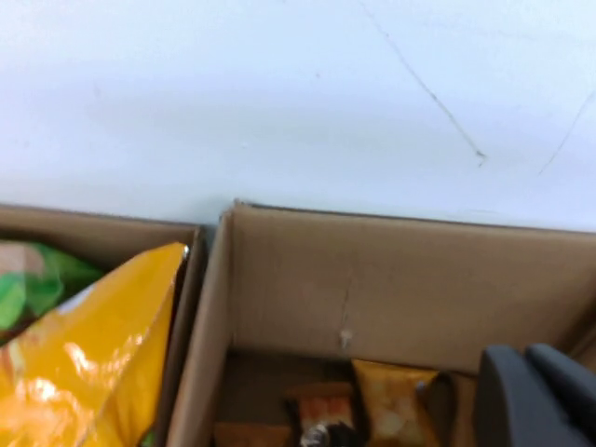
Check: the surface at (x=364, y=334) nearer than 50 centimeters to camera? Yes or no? Yes
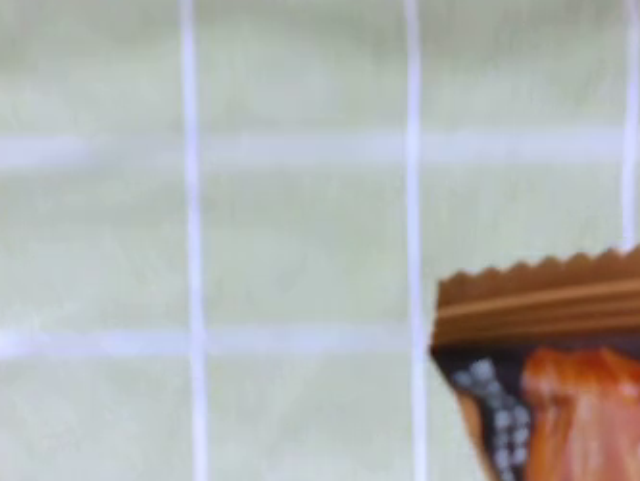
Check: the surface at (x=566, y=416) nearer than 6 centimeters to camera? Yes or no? No
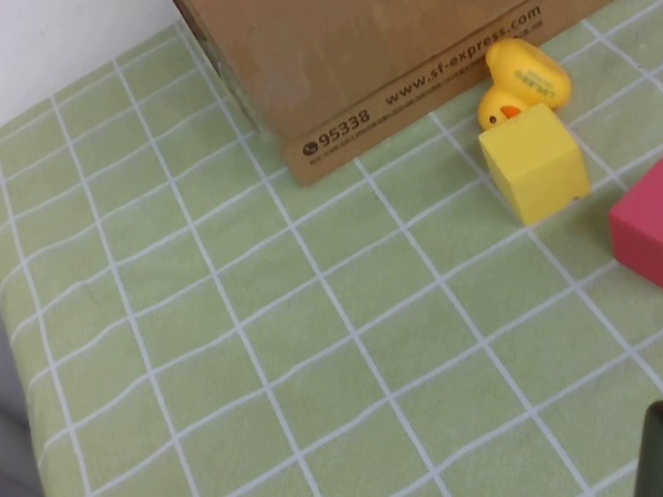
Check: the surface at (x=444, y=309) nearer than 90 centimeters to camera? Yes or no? Yes
